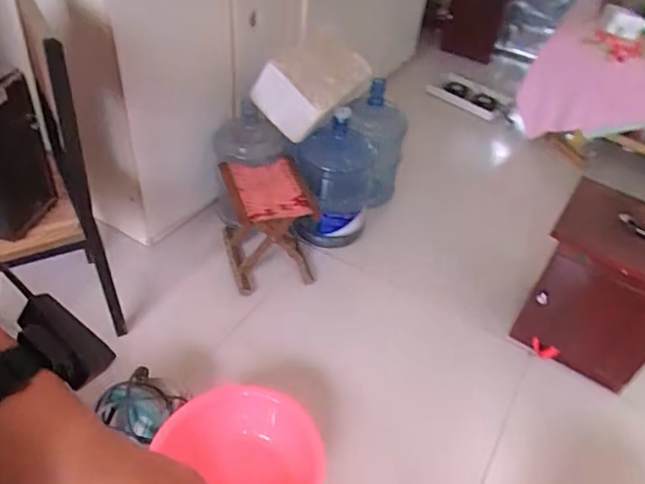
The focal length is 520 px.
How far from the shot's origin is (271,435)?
124.8cm

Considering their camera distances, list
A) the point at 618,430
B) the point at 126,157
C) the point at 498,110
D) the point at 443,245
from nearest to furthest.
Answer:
the point at 618,430 → the point at 126,157 → the point at 443,245 → the point at 498,110

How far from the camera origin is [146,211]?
67.40 inches

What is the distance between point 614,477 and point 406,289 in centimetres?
80.2

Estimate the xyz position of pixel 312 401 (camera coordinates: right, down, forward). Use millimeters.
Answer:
(-27, 461, 1505)

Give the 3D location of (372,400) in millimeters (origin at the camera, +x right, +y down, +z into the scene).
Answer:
(145, 462, 1509)

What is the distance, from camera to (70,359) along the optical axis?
0.367 m

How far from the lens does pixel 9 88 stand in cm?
109.7

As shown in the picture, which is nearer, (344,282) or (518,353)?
(518,353)

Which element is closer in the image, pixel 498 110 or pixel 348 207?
pixel 348 207

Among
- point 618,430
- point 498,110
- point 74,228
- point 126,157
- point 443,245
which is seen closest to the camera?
point 74,228

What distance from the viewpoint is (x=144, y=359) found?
1.557 metres

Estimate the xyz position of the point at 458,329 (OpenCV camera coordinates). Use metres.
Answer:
(0.431, 0.277, 1.635)

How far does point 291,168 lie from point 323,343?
556 mm

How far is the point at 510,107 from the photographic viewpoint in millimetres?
2346

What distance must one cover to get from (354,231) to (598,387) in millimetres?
845

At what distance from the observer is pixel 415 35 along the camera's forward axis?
2504 mm

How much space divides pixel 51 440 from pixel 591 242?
1316 millimetres

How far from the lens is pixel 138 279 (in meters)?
1.705

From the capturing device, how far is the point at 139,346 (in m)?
1.574

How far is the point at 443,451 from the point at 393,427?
14.6 cm

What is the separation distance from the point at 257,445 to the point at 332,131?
90.8cm
